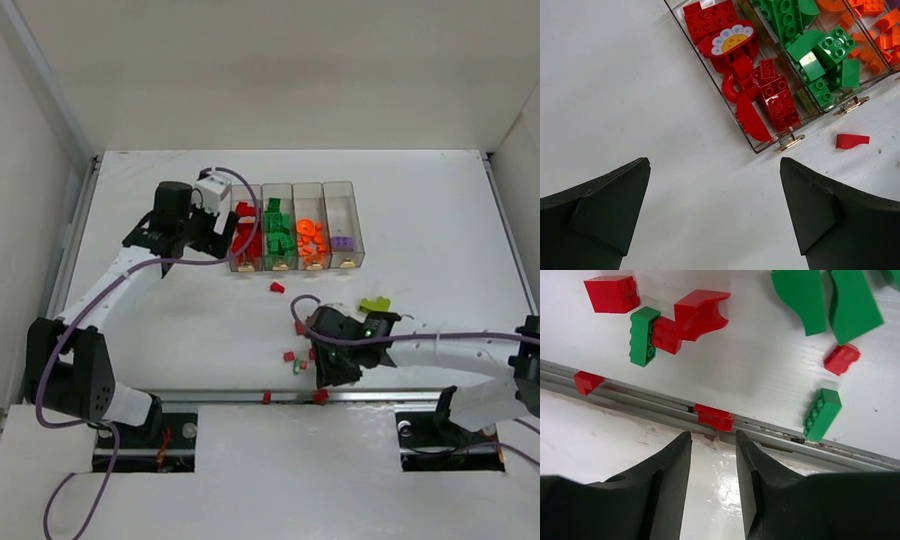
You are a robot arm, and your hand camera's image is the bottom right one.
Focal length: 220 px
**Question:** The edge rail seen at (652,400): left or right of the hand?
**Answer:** Left

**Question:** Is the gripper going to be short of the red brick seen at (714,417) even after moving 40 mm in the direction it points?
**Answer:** No

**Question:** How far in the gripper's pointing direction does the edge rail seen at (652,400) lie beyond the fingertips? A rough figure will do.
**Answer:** 5 cm

